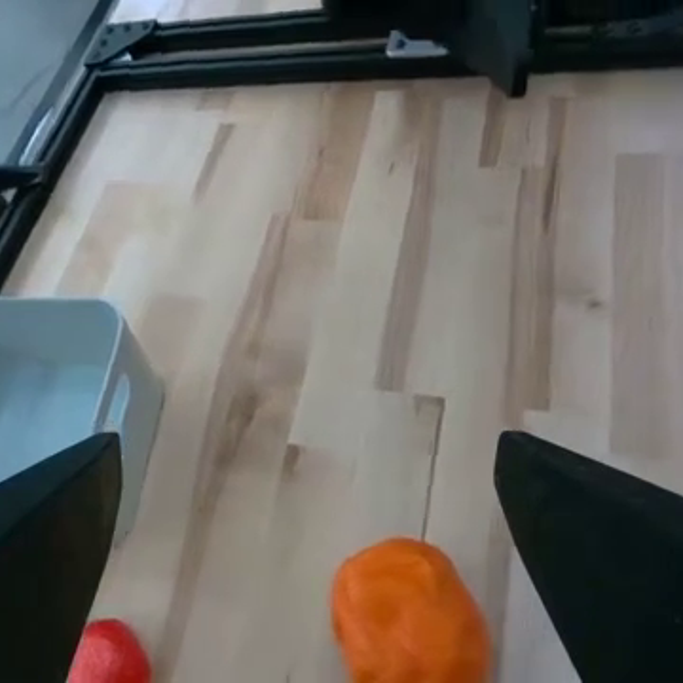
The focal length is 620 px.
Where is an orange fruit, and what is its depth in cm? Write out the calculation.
Position in the image: (406, 608)
Edges: (332, 609), (480, 609)
Size in pixels = 480 - 332 = 148 px
Real size: about 6.3 cm
Distance = focal length * real size / size in pixels = 620 * 6.3 / 148 = 26.4 cm
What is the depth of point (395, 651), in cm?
25.0
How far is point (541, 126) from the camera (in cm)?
44.2
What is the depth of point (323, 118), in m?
0.503
